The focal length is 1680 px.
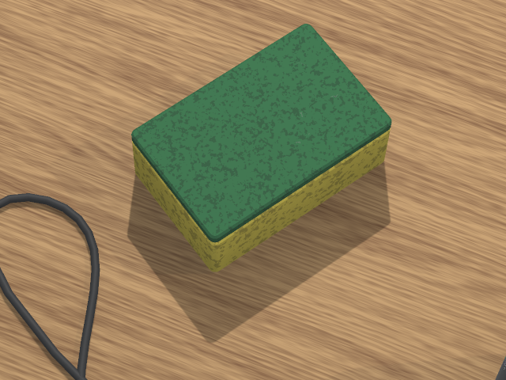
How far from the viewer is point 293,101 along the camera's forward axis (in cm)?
77.1

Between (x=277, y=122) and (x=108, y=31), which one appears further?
(x=108, y=31)

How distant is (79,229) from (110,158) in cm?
3.9

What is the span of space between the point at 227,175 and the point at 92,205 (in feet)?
0.246

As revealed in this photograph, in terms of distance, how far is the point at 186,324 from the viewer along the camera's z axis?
767 mm

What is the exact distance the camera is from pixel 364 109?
770 mm

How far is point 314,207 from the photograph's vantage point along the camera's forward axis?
2.591ft

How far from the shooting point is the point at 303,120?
2.517 ft

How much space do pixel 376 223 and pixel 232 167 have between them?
80 millimetres

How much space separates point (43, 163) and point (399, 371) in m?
0.195

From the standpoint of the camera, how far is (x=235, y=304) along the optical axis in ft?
2.530

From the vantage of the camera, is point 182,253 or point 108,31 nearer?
point 182,253

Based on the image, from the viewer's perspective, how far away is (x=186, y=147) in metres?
0.760

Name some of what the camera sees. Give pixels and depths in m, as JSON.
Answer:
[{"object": "sponge", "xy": [260, 146], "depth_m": 0.761}]

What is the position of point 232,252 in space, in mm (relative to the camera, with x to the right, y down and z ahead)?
(-9, 28, 768)

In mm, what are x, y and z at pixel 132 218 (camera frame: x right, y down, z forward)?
(-56, 14, 789)

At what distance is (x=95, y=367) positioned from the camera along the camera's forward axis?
757 millimetres
